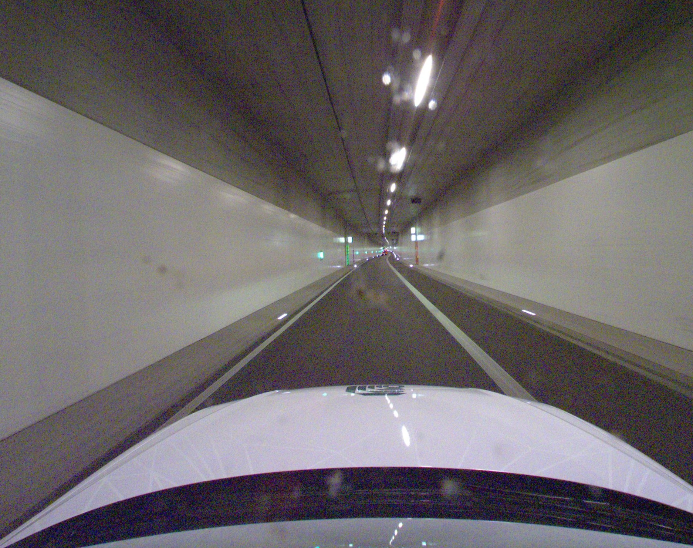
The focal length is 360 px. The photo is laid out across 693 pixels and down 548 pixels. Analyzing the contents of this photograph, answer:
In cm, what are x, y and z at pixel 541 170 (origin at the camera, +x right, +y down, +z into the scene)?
(503, -262, 874)

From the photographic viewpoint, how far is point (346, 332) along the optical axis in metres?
7.18

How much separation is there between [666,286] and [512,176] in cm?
644

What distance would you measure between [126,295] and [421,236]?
30.6 m

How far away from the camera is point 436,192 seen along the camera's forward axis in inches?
811

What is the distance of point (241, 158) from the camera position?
8.70 metres

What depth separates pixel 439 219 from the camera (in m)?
23.4

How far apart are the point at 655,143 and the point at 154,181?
298 inches

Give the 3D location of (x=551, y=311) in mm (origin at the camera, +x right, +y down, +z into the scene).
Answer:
(5078, 893, 8614)

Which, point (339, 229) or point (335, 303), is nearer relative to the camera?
point (335, 303)

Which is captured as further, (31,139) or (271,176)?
(271,176)

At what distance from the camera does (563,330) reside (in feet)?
21.8

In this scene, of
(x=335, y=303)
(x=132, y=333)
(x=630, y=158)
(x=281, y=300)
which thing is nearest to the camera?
(x=132, y=333)

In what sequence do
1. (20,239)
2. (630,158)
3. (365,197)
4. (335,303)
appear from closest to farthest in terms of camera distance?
(20,239)
(630,158)
(335,303)
(365,197)

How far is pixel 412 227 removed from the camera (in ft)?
138

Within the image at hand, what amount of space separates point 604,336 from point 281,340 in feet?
18.6

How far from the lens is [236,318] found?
27.3 ft

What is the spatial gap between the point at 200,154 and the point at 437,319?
19.4 ft

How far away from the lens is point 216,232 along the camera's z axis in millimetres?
7349

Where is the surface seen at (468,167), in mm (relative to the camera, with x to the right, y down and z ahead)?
(5167, -4428, 14500)

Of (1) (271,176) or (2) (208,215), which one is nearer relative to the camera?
(2) (208,215)

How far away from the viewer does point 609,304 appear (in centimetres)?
647

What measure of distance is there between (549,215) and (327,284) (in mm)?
11002
